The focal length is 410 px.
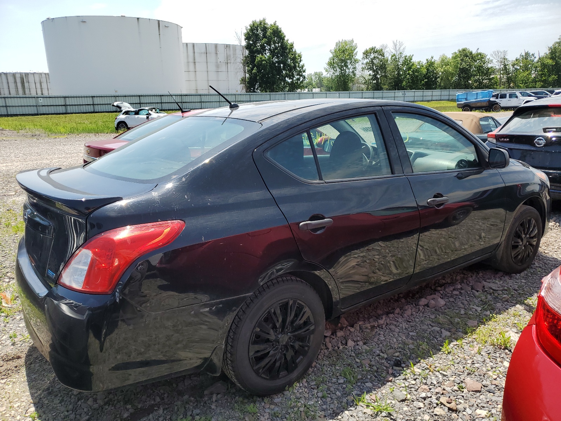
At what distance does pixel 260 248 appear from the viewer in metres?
2.14

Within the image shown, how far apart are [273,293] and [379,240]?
86cm

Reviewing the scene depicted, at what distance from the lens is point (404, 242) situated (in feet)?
9.32

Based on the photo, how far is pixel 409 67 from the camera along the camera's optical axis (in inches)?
2660

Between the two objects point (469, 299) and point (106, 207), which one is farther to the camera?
point (469, 299)

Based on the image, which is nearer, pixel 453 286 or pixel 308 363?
pixel 308 363

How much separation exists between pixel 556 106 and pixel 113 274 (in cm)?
641

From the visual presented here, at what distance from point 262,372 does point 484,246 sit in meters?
2.30

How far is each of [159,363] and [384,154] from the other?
195 centimetres

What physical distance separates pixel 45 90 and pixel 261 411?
78.5 meters

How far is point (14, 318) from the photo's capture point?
11.0 feet

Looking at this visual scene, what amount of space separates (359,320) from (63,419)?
2125mm

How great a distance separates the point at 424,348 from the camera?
2.91 meters

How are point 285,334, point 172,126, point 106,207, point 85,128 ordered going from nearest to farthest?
point 106,207
point 285,334
point 172,126
point 85,128

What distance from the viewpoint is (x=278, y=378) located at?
2.41 meters

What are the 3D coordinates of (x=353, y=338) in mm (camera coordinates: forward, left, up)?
(3039, -539, -949)

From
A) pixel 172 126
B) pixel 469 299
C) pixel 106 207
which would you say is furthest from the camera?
pixel 469 299

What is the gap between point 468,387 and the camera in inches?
98.7

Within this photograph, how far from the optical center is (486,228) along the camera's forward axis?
347 centimetres

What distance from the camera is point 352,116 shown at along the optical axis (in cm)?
281

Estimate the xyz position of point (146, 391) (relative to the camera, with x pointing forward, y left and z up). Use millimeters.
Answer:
(2496, 814, -1097)

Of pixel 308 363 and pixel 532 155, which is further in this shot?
pixel 532 155

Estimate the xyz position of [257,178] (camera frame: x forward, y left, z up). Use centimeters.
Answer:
(226, 13, 17)
